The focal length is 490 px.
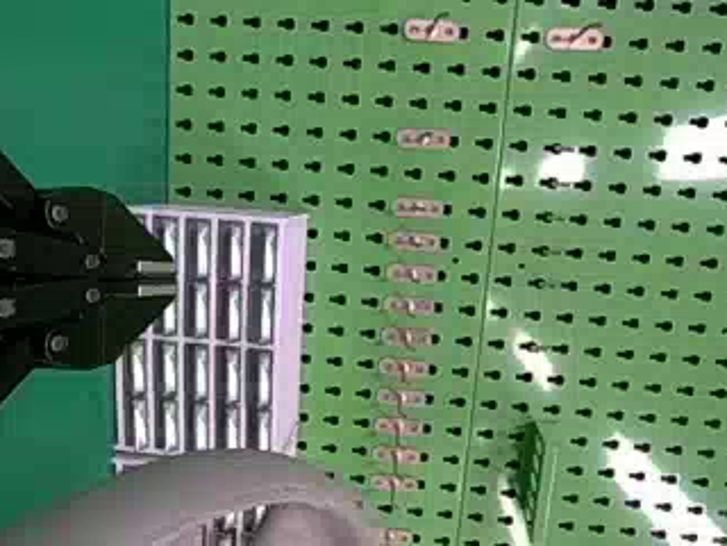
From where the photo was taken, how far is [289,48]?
2.330 ft

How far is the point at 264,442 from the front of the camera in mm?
638

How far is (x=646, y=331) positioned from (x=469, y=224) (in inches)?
12.43

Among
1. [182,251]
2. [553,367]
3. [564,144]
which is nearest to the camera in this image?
[182,251]

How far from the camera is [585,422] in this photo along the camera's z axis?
762mm

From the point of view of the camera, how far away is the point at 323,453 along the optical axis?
80.2 cm

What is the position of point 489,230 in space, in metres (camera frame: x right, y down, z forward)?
(0.188, -0.062, 0.728)

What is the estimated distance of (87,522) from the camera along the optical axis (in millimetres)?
159

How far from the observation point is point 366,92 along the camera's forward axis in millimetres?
711

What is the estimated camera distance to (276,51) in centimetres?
71.2

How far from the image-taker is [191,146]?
74.3 cm

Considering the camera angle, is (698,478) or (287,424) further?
(698,478)

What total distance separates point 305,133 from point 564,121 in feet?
1.227

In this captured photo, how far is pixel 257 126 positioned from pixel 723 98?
0.663 meters

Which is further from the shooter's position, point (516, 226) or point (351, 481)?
point (351, 481)

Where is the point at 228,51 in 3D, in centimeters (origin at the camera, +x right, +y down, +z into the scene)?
(-19.7, -32.4, 71.7)

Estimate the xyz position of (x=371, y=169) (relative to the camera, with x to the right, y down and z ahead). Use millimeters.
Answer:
(13, -159, 756)

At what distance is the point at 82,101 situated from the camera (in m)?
0.545

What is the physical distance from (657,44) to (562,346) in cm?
45.6

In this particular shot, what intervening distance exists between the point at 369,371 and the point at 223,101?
1.530 ft

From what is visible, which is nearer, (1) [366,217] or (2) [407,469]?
(1) [366,217]

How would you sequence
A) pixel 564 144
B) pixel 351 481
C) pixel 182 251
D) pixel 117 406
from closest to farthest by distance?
pixel 182 251 < pixel 117 406 < pixel 564 144 < pixel 351 481

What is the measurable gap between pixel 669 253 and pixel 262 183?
613 millimetres
